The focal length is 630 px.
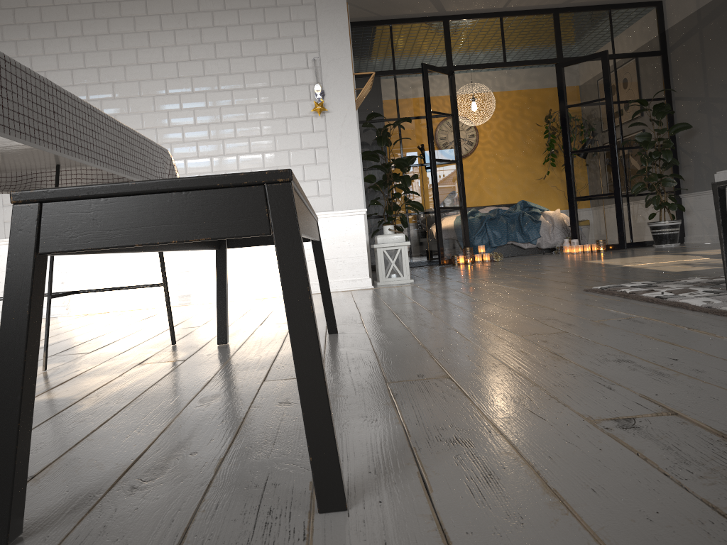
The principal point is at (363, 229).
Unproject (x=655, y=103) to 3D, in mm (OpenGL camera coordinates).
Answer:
(3582, 1541, -7702)

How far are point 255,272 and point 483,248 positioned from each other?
10.9 ft

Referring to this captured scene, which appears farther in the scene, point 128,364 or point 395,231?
point 395,231

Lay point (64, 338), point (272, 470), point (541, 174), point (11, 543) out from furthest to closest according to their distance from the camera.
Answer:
1. point (541, 174)
2. point (64, 338)
3. point (272, 470)
4. point (11, 543)

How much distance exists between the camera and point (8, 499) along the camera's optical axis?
2.61ft

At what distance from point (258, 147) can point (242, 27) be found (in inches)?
35.5

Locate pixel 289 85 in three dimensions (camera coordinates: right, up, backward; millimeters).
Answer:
(-553, 1074, -4679)

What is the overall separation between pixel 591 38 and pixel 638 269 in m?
4.36

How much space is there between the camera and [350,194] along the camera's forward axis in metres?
4.68

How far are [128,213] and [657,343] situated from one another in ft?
4.79

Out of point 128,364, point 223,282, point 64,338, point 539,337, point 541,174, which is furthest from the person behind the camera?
point 541,174

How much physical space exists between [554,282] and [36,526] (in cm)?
339

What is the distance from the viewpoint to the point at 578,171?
754 centimetres

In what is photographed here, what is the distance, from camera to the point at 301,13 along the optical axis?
15.4 ft

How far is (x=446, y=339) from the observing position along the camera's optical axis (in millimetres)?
2086

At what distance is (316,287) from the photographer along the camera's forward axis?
183 inches

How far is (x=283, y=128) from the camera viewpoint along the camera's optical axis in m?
4.66

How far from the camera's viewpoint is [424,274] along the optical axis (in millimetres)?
5898

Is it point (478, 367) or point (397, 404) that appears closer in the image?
point (397, 404)

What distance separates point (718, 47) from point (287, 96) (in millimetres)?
4927

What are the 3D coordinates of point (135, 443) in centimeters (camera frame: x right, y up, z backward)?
(-43, -41, -120)

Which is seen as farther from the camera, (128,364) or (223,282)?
(223,282)

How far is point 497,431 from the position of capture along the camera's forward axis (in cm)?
108
